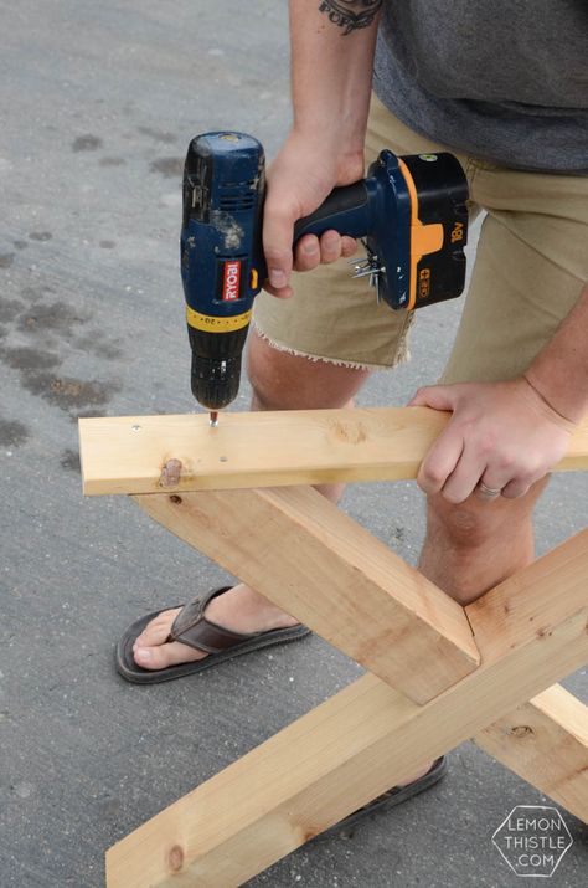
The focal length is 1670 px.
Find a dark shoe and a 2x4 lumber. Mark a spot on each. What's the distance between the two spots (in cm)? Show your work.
Dark shoe: at (200, 641), depth ≈ 201.3 cm
2x4 lumber: at (330, 579), depth ≈ 148.6 cm
Gap in the image plane ≈ 18.6 cm
Depth gap = 201.3 − 148.6 = 52.7 cm
Straight-line distance = √(gap in the image plane² + depth gap²) = √(18.6² + 52.7²) = 55.9 cm
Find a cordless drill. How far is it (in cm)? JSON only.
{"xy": [365, 209], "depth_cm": 154.0}
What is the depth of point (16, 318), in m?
2.581
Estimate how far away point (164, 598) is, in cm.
213.3
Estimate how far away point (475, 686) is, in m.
1.587
